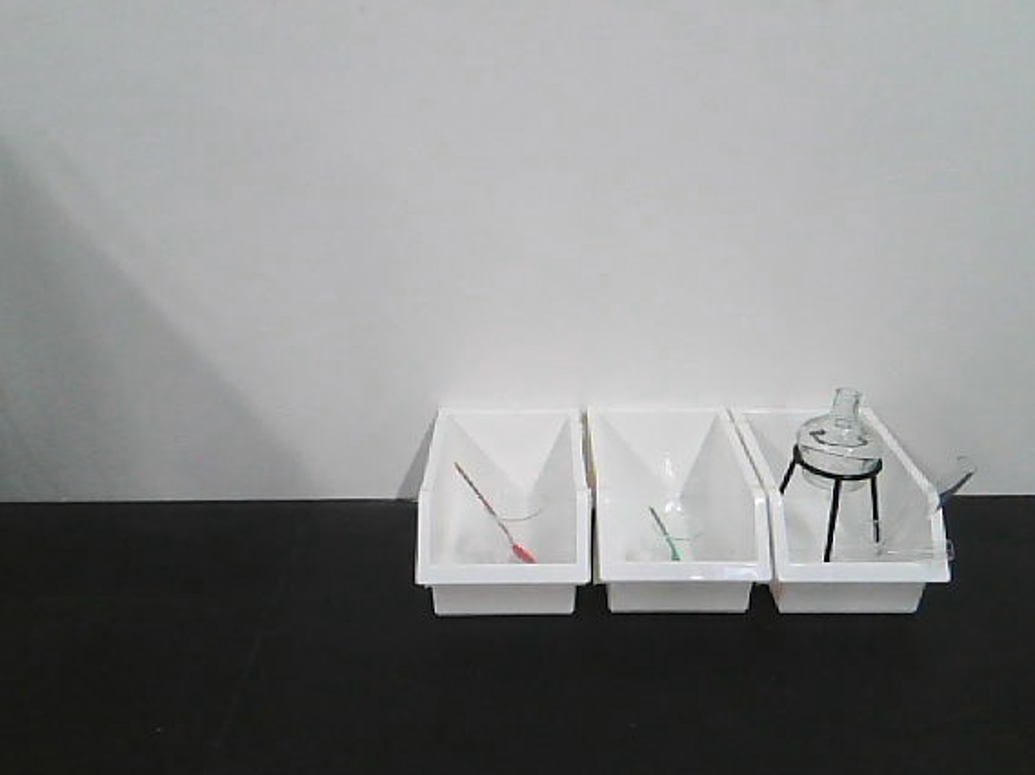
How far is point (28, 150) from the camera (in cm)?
85.5
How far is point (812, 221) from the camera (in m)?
0.905
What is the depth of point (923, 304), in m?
0.947
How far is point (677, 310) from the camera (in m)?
0.937
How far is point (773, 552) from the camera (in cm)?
80.5
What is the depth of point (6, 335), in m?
0.927
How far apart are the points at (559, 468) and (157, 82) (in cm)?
55.1
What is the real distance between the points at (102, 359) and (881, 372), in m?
0.836
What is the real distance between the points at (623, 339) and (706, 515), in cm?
21.6
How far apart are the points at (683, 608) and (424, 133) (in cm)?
51.2
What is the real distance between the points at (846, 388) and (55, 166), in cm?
83.7
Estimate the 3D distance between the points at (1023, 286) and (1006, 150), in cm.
14.4
